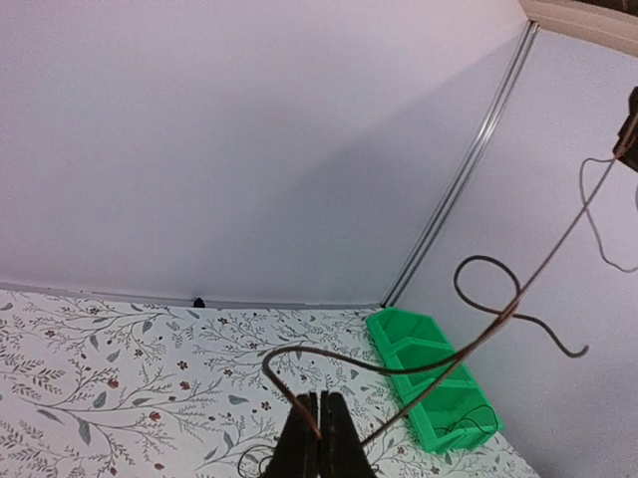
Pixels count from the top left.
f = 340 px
Input: Say the depth of the surface at (494, 104). No need to be exact. Answer in a sentence.
Output: From where the picture was taken, the surface at (494, 104) is about 78 centimetres away.
Input: I'm trying to figure out if the surface at (291, 53) or the surface at (376, 220) is closer to the camera. Which? Answer in a sentence.
Output: Of the surface at (291, 53) and the surface at (376, 220), the lower depth value goes to the surface at (291, 53).
Input: Range to the surface at (312, 193)? No need to be exact. Answer in a sentence.
Output: From the look of it, the surface at (312, 193) is 66 centimetres from the camera.
Input: distance from camera to the surface at (204, 62)? No need to be exact. Answer in a sentence.
Output: The z-distance from the camera to the surface at (204, 62) is 43 centimetres.
Input: Camera distance of the surface at (465, 435)? No need to be exact. Answer in a sentence.
Output: From where the picture was taken, the surface at (465, 435) is about 48 centimetres away.
